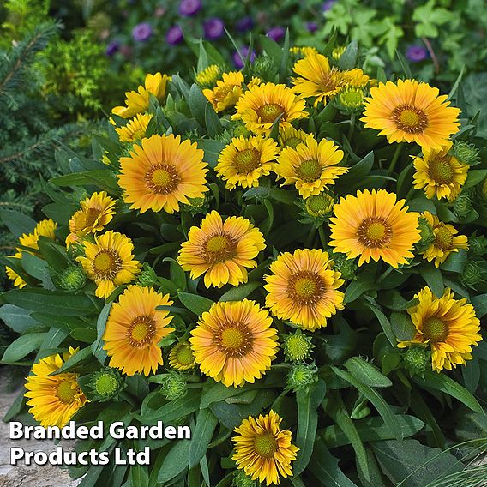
Q1. i need the depth for the green leaf at (307, 423)
(in m)
A1. 0.860 metres

Q2. Please tell me the depth of the brown flower center at (234, 339) as seen from the camera. (in m)
A2. 0.852 metres

Q3. From the viewpoint of this shot, is the flower center disc at (410, 119) under 0.53 metres away?
A3. no

Q4. camera to the yellow daisy-like flower at (411, 114) distance pls
(in m)
A4. 0.891 metres

Q5. How far from the camera would you say the green bud at (106, 384) is? (in m)
A5. 0.883 metres

Q6. Find the depth of the spot at (338, 81). (in m)
A6. 0.973 metres

Q7. How far does the camera sit from the spot at (466, 167)? (in m)
A7. 0.911 metres

